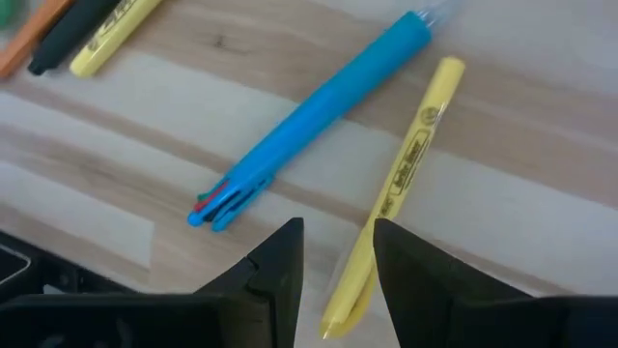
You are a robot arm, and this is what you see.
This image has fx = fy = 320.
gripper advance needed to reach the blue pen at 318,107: 26 mm
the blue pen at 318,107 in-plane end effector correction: left: 7 mm and up: 38 mm
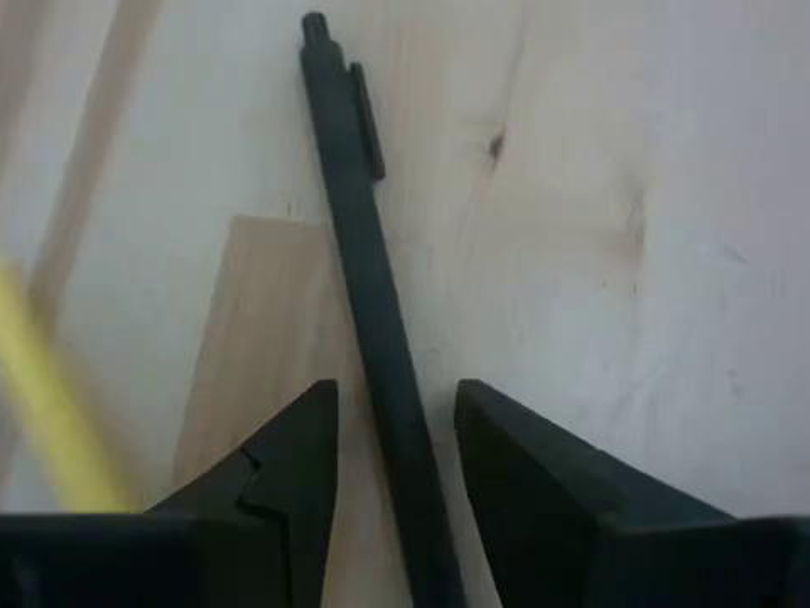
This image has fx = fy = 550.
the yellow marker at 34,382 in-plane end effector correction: left: 75 mm and up: 2 mm
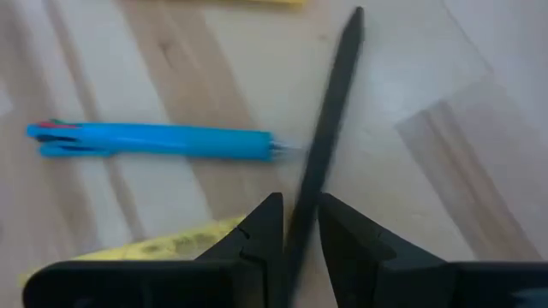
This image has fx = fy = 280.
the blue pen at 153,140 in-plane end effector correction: left: 66 mm and up: 18 mm
